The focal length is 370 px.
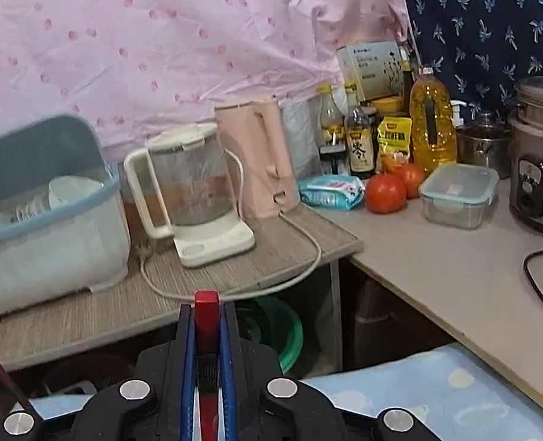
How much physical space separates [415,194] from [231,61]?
1.712 feet

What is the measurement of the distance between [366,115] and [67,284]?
2.637ft

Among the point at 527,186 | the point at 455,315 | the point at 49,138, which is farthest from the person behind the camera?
the point at 49,138

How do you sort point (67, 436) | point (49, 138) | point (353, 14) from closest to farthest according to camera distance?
point (67, 436) → point (49, 138) → point (353, 14)

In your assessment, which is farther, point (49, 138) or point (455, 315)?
point (49, 138)

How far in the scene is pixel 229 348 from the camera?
9.5cm

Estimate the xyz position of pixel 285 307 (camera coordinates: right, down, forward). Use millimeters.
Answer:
(36, 197, 844)

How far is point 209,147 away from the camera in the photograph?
639mm

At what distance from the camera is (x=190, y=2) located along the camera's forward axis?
2.431 feet

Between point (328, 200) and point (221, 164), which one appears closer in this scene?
point (221, 164)

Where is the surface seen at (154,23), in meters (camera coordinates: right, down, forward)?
(-0.244, -0.442, 0.725)

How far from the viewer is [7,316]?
559 millimetres

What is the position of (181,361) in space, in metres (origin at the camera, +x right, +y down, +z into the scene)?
(-0.022, 0.036, 0.088)

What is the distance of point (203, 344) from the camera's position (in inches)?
4.32

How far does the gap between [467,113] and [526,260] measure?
0.58 metres

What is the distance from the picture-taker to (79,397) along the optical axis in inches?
18.05

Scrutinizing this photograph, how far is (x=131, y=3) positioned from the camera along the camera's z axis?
0.69 metres

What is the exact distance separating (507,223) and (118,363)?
2.885ft

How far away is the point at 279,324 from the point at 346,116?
0.56 meters

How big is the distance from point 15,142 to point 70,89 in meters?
0.19

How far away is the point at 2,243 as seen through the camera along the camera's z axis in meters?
0.48

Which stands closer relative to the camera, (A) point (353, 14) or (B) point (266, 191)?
(B) point (266, 191)

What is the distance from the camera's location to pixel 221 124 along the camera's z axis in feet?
2.34
